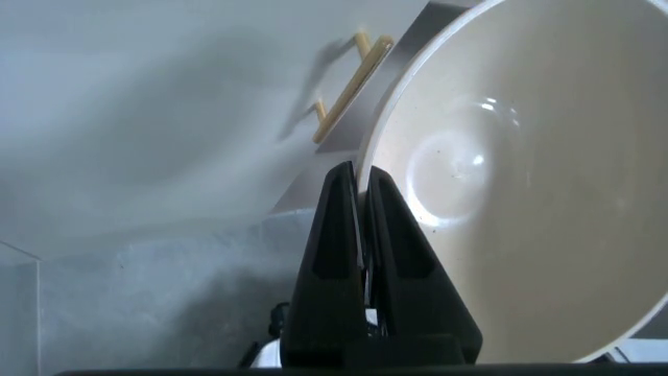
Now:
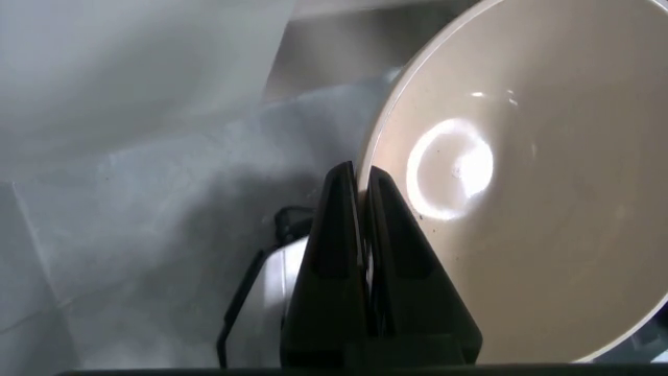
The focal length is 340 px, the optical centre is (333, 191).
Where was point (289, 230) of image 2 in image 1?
[282, 324]
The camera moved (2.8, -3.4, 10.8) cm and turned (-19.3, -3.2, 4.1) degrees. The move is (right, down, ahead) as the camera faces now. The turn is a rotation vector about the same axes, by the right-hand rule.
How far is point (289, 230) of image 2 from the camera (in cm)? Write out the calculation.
In image 1: (282, 324)
Lens distortion: small
Without the rotation = (282, 324) rotated by (19.3, 3.2, -4.1) degrees = (309, 205)
Disparity in y = 205 - 230 = -25 px
Pixels from centre = 205 - 191 = 14 px
Depth = (focal length * move down - pixels from centre * move ahead) / disparity = (340 * (-3.4) - 14 * 10.8) / (-25) = (-1156 - 151.2) / (-25) = -1307.2 / (-25) = 52.3 cm
